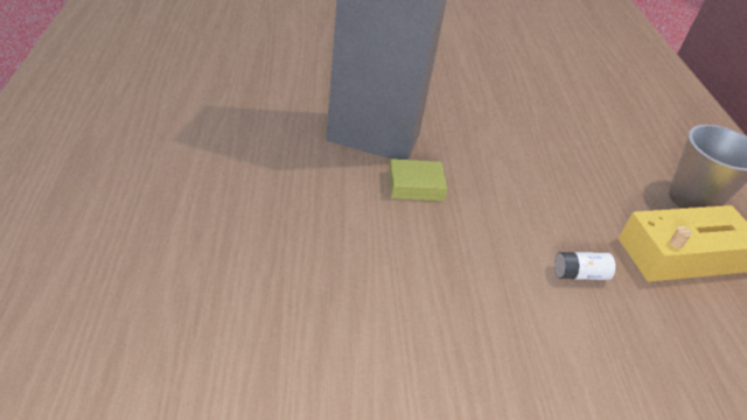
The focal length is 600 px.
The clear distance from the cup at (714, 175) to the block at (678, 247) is 1.7 cm.
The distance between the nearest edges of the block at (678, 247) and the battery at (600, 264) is 4.1 cm.
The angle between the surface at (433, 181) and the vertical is 88 deg.
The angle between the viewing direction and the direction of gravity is 47 deg.
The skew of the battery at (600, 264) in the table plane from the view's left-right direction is 4 deg.
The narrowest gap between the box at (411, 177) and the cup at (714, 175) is 26.7 cm.
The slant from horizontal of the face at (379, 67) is 90 deg.
